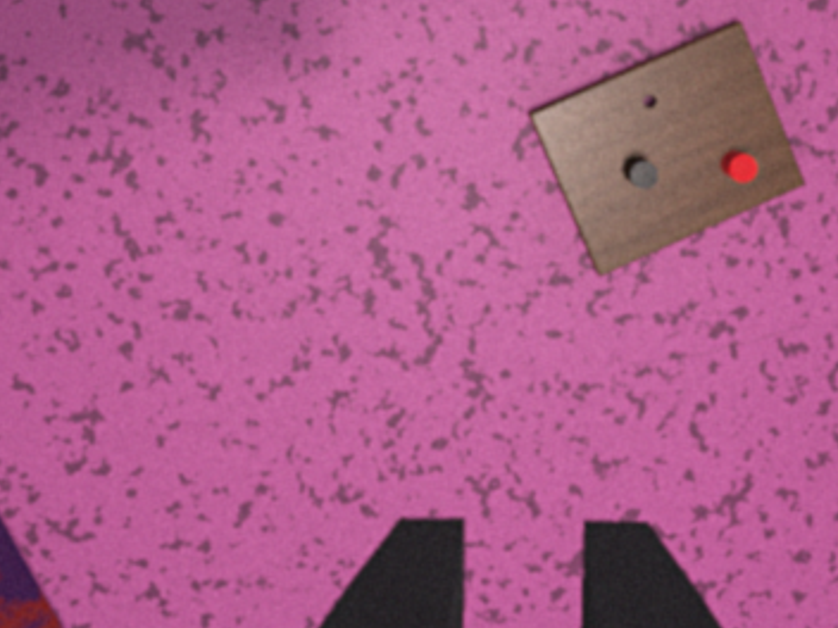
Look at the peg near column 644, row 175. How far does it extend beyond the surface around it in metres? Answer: 0.014
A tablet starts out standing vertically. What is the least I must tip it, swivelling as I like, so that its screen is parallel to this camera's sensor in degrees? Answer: 76
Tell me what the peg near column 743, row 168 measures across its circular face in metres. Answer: 0.008
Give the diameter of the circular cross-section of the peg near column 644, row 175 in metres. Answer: 0.008
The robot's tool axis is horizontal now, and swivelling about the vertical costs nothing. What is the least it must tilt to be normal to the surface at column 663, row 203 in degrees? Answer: 90
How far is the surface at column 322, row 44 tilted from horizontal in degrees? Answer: 0
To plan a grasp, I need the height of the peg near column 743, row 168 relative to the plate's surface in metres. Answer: 0.011
